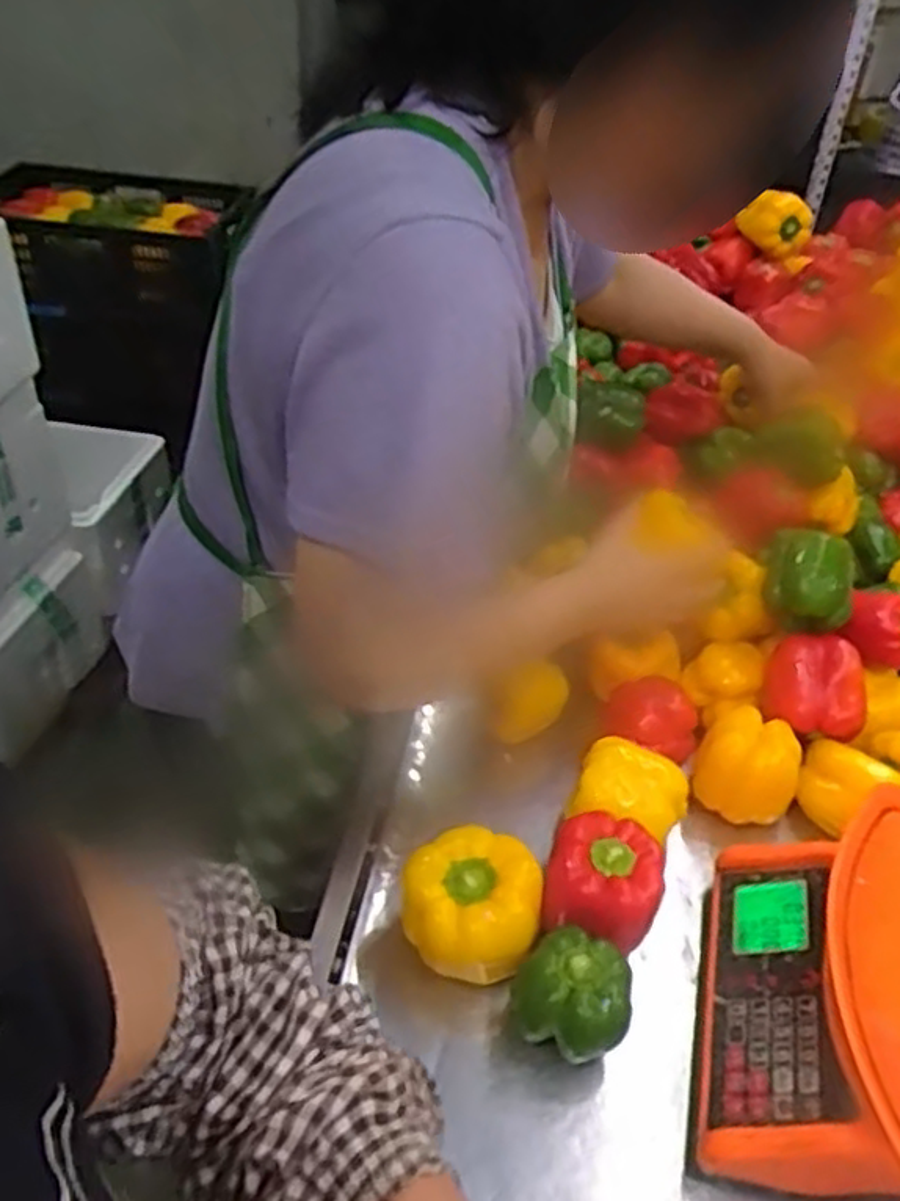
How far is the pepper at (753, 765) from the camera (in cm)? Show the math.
Edges: (746, 704), (746, 827)
True size ≈ 10.5 cm
Size in the image = 827 - 704 = 123 px
Focal length ≈ 930 px
Distance from the camera = focal length * true size / size in the image = 930 * 10.5 / 123 = 79.4 cm
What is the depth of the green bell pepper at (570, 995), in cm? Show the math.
Edges: (570, 925), (570, 1064)
True size ≈ 9.6 cm
Size in the image = 1064 - 925 = 139 px
Distance from the camera = focal length * true size / size in the image = 930 * 9.6 / 139 = 64.2 cm
